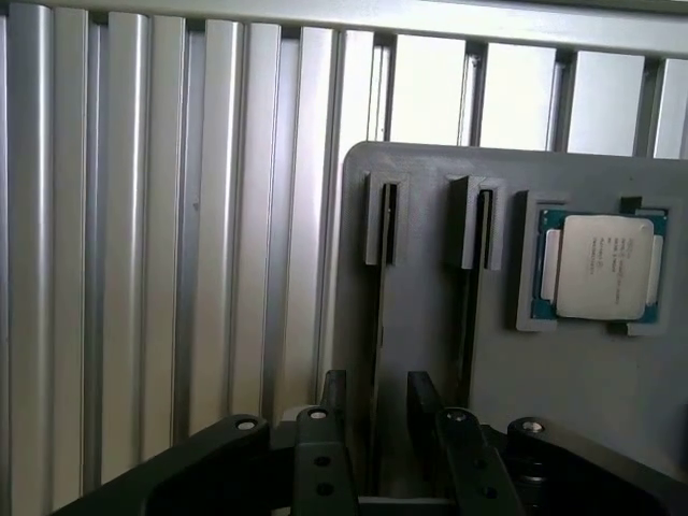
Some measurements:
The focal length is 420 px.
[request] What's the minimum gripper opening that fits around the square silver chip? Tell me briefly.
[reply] 3.8 centimeters or so.
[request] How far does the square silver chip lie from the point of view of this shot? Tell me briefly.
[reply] It's roughly 16.9 centimeters from the lens.
